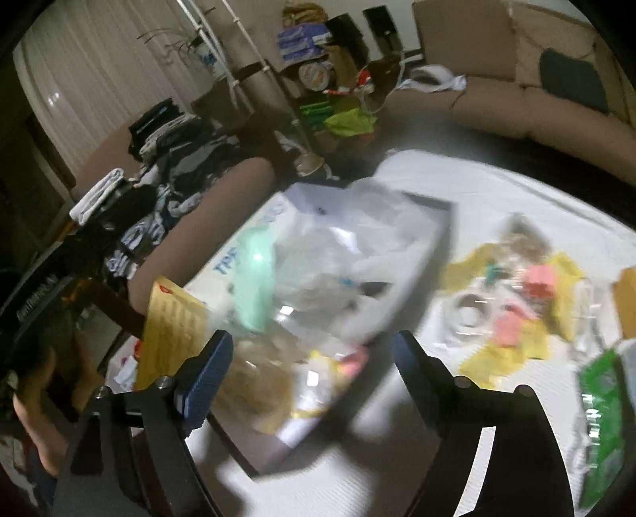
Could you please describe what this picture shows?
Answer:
A gripper is held over a white-covered table with an open box of plastic-wrapped items and a pile of small colourful things, in a living room with brown sofas and a heap of clothes.
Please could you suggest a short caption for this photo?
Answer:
Gripper above a cluttered living-room table
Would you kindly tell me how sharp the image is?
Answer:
Blurry, especially around the table items
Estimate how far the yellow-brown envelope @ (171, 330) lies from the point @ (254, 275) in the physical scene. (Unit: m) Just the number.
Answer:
0.104
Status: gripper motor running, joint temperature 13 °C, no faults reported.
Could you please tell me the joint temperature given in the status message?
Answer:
13 °C
